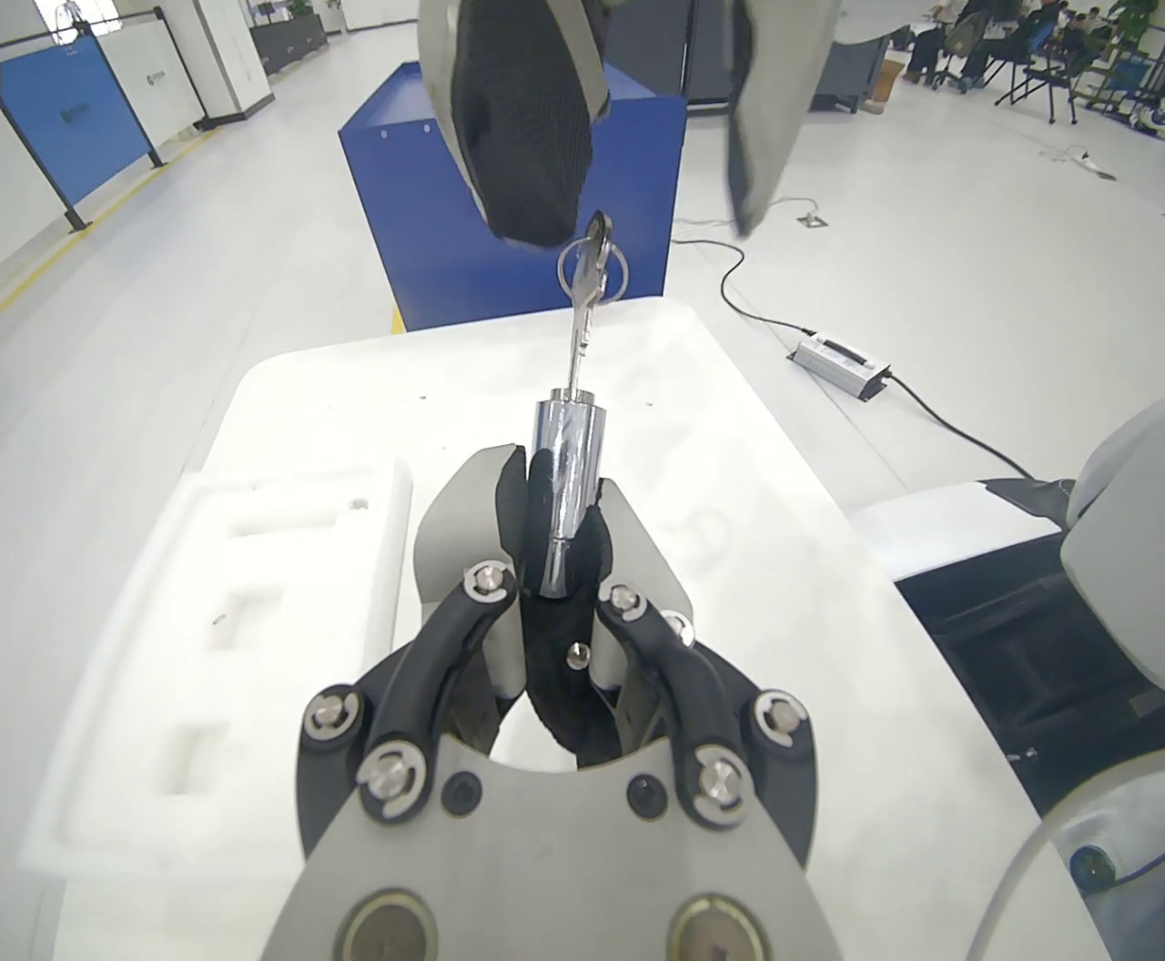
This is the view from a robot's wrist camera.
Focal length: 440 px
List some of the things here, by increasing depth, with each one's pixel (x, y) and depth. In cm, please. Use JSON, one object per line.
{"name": "white foam tray", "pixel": [174, 758], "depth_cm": 24.7}
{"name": "blue partition panel", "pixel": [443, 265], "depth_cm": 59.4}
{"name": "silver power adapter", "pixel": [862, 376], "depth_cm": 129.7}

